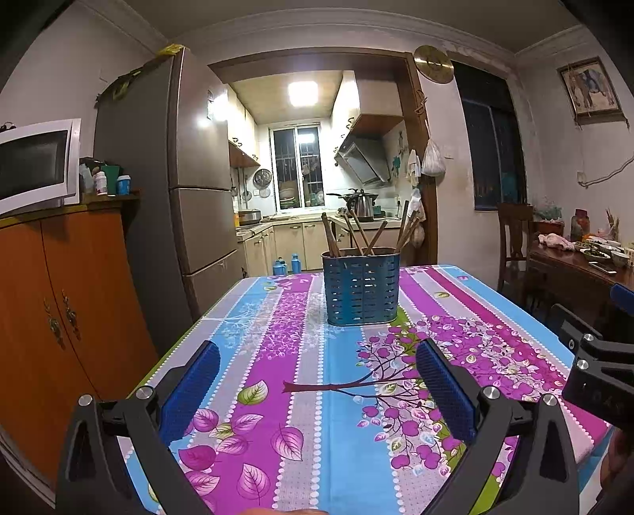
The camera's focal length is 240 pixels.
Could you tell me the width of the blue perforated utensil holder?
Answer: about 14.4 centimetres
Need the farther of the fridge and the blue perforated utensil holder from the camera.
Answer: the fridge
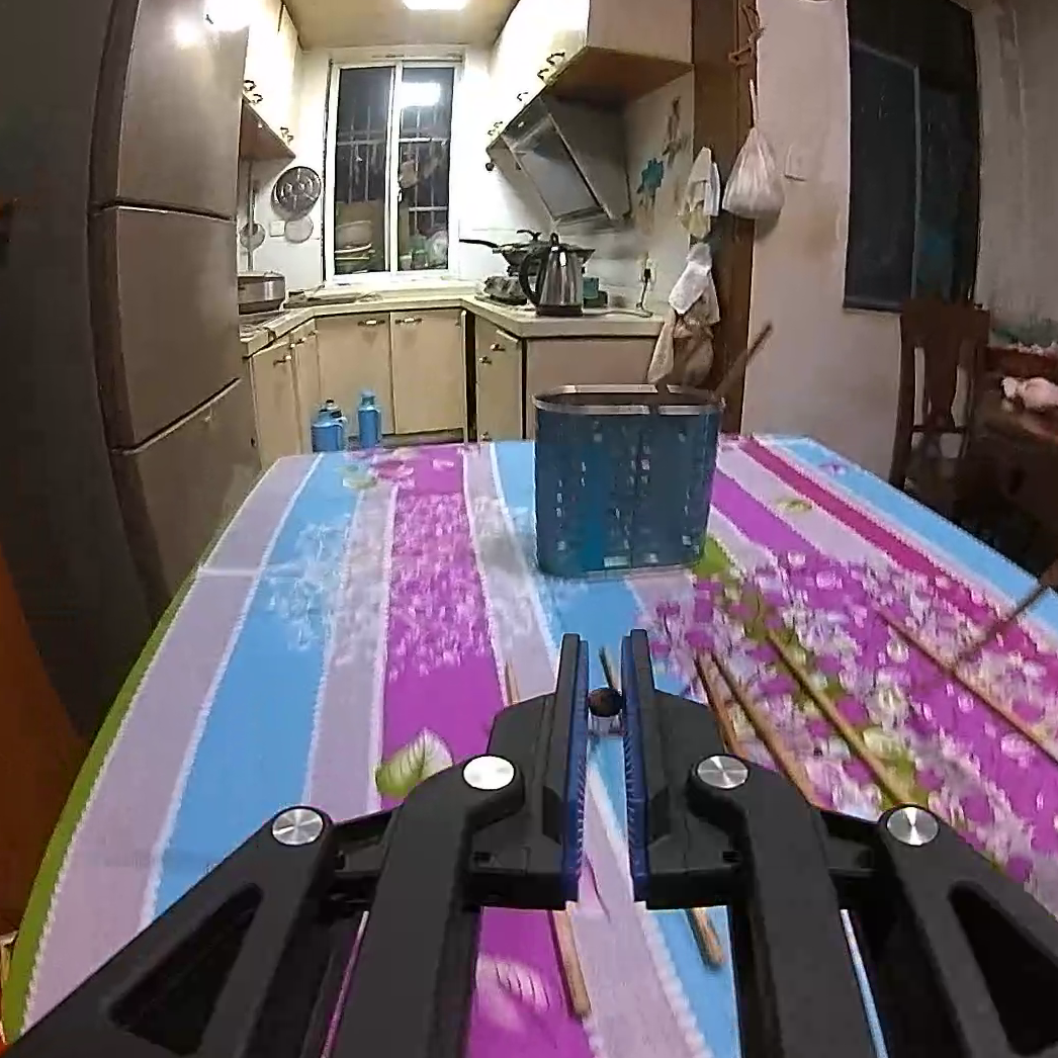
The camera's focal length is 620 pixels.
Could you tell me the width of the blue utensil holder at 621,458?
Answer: about 14.3 centimetres
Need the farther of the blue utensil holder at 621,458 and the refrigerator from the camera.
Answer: the refrigerator
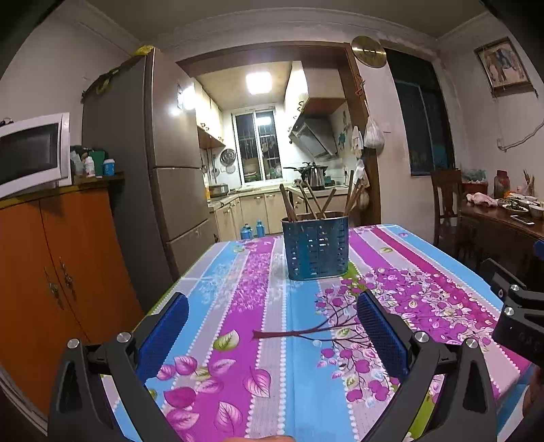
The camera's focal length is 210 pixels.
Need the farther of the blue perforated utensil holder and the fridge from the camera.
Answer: the fridge
